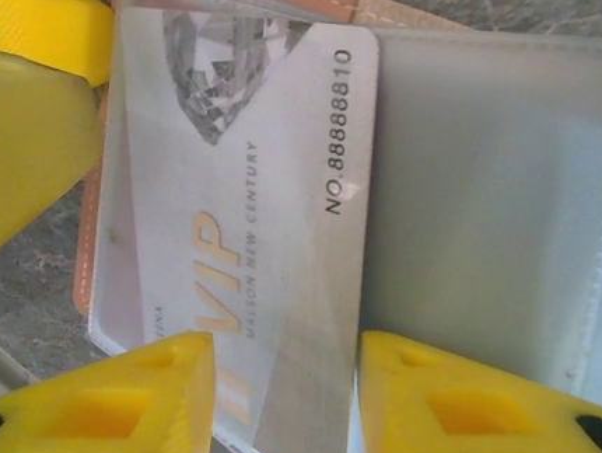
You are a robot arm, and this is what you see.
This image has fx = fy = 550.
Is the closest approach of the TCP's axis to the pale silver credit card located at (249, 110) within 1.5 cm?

No.

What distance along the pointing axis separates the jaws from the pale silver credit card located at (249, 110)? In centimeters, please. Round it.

2 cm in the pointing direction.

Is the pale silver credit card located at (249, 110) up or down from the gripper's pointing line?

Move up.

